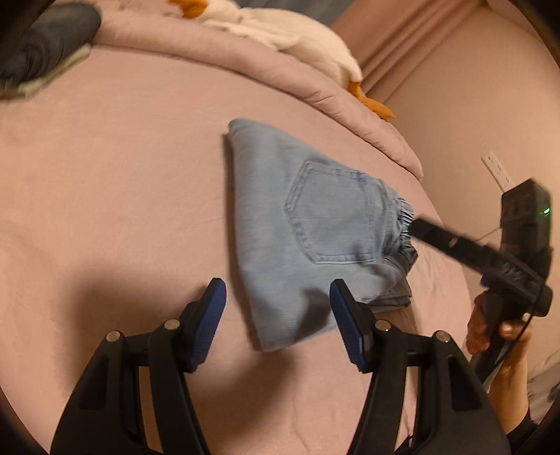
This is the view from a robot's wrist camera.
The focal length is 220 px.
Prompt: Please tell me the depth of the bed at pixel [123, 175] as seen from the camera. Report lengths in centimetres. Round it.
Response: 13 cm

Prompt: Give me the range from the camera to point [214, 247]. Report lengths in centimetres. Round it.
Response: 14 cm

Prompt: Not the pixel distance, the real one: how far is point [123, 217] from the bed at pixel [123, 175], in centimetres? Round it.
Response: 4 cm

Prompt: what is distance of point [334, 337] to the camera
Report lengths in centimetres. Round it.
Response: 16 cm

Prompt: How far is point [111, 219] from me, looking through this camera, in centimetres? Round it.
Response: 11 cm

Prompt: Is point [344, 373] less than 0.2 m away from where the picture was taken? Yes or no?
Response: yes

